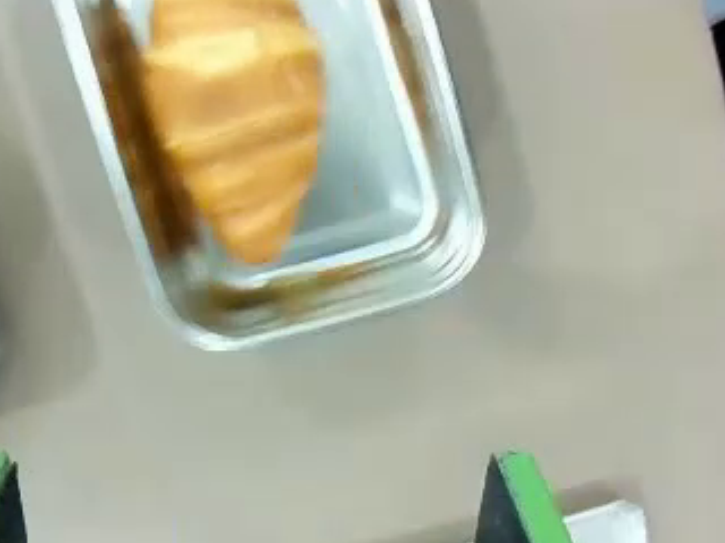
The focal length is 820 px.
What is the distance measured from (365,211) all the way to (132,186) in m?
0.104

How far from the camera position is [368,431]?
0.374 metres

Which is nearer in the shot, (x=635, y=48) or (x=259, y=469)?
(x=635, y=48)

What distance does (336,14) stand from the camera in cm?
33.2

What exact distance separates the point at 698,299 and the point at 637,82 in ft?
0.344

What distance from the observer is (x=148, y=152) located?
311 mm

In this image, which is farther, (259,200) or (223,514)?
(223,514)

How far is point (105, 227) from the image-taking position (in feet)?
1.148

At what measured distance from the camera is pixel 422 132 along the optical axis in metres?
0.338

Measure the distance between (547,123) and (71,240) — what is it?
0.711ft

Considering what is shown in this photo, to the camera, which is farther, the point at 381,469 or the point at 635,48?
the point at 381,469

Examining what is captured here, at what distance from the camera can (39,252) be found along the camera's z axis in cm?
35.1

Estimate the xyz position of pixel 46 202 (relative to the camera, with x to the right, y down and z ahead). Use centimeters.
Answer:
(-14.0, -3.1, 34.6)

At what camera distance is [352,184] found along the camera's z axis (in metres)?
0.349

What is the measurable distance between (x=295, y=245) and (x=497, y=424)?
126mm

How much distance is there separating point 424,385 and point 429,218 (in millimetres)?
78

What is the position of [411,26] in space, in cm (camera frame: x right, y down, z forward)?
(2.0, -9.4, 30.5)

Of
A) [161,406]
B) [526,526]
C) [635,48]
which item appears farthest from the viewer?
[161,406]

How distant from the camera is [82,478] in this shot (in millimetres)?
375

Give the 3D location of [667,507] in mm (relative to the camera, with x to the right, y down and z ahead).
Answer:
(158, 120, 389)

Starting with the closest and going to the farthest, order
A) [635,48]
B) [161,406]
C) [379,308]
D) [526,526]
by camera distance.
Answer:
1. [526,526]
2. [379,308]
3. [635,48]
4. [161,406]

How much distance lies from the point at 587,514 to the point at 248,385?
6.90 inches

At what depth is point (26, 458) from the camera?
0.372m
